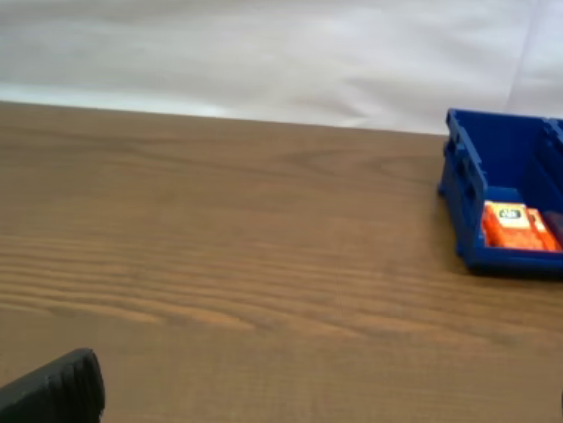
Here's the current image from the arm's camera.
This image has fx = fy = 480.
| the tray located at column 461, row 194 distance (gripper tips) (cm) | 33.3 |
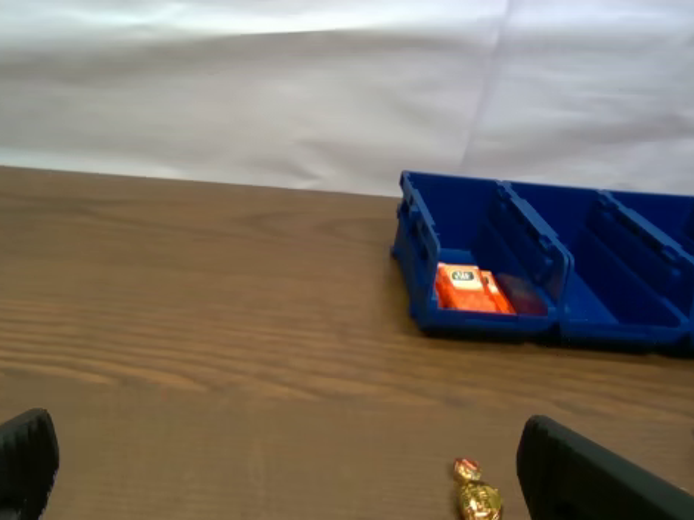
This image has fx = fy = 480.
| the blue three-compartment tray located at column 561, row 296 distance (gripper tips) (cm) | 32.9 |
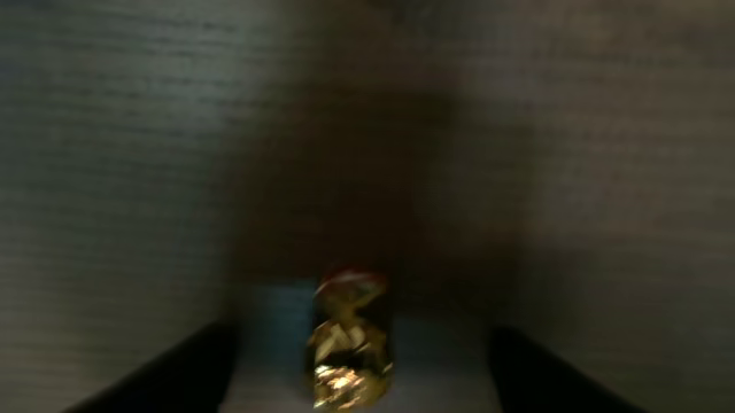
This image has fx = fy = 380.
| the gold-wrapped candy located at column 350, row 340 distance (gripper tips) (cm) | 1.4 |
